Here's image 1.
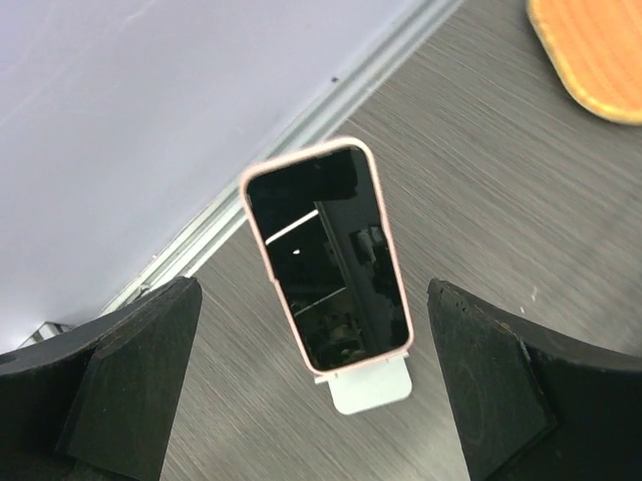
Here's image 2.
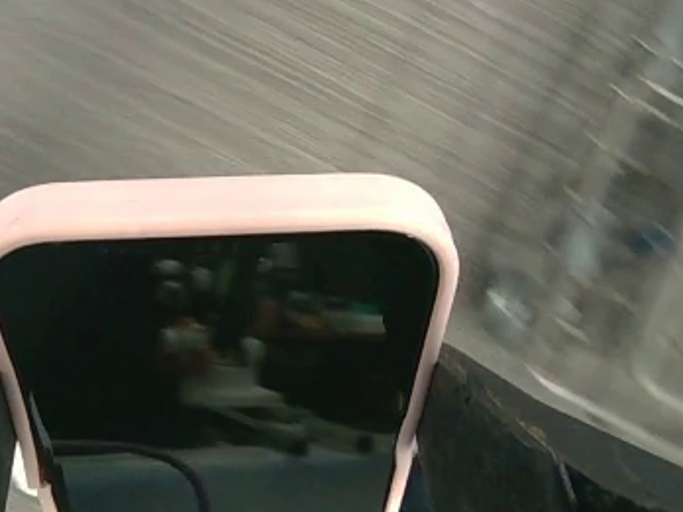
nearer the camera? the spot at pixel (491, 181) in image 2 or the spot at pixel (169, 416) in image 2 The spot at pixel (169, 416) in image 2
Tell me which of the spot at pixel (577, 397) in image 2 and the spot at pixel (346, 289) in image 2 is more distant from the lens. The spot at pixel (577, 397) in image 2
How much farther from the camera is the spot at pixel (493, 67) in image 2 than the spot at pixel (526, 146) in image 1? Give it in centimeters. 5.5 cm
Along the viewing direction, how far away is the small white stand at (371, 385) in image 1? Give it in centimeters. 31.9 cm
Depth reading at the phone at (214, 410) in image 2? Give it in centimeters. 13.0 cm
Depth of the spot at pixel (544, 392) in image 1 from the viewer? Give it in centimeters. 7.6 cm
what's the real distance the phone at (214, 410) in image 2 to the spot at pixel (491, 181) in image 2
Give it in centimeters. 30.9 cm
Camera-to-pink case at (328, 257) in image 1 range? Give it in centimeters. 22.9 cm
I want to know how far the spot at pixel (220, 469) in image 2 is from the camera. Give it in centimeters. 14.0 cm
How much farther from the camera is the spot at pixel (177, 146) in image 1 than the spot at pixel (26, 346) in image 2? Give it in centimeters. 24.9 cm
